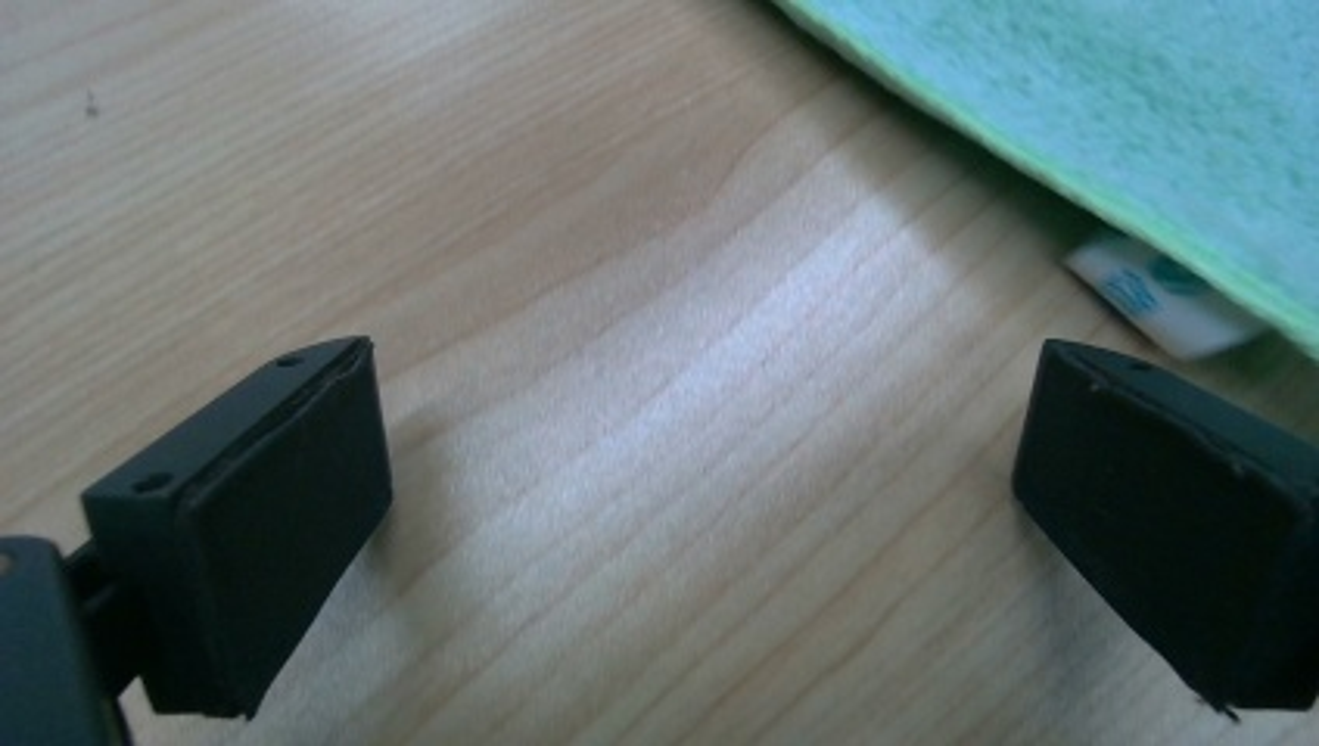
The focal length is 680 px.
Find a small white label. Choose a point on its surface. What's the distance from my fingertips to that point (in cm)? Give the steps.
Where the fingertips would meet: at (720, 385), depth ≈ 11.2 cm
Small white label: at (1183, 315), depth ≈ 9.5 cm
Forward = object depth − fingertip depth = 9.5 − 11.2 = -1.7 cm
Right of the fingertips ≈ 6.4 cm
Down from the fingertips ≈ -1.0 cm
Straight-line distance = √(forward² + right² + down²) = √((-1.7)² + 6.4² + (-1.0)²) = 6.7 cm
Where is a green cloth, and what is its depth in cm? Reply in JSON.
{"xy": [1143, 101], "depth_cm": 12.2}
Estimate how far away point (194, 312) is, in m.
0.11
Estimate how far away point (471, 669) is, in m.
0.09
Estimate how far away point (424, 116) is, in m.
0.13
